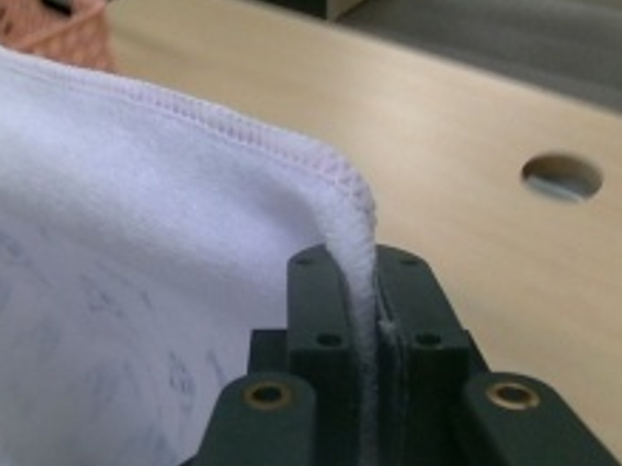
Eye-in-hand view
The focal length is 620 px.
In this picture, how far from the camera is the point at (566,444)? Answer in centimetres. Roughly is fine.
The point at (566,444) sits 6 cm from the camera.
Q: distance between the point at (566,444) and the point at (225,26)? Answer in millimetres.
The actual distance between the point at (566,444) and the point at (225,26) is close to 618 mm.
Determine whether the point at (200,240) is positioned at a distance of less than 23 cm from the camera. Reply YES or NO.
YES
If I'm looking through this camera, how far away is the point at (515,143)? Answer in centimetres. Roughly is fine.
The range from the camera to the point at (515,143) is 43 cm.
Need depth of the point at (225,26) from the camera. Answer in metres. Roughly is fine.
The estimated depth of the point at (225,26) from the camera is 0.62 m.
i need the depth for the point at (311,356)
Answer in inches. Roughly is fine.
The point at (311,356) is at a depth of 3 in.
